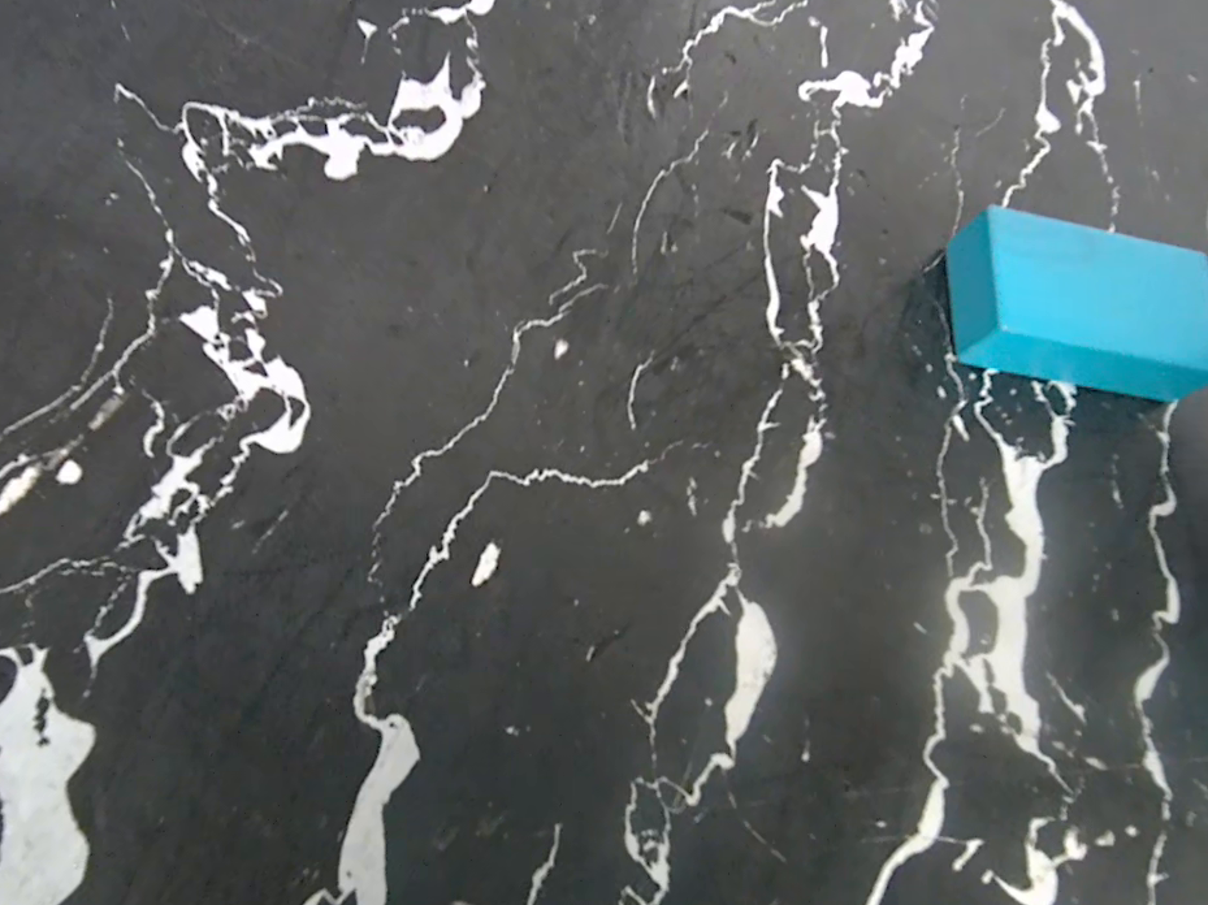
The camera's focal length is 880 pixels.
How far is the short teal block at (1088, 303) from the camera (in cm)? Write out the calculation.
True size ~ 3.3 cm
Endpoints: (1073, 383), (1102, 231)
Apparent size = sqrt((1102 - 1073)**2 + (383 - 231)**2) = 155 px
Distance = focal length * true size / apparent size = 880 * 3.3 / 155 = 18.7 cm
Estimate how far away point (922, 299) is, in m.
0.20
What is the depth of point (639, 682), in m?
0.16
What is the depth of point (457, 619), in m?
0.16
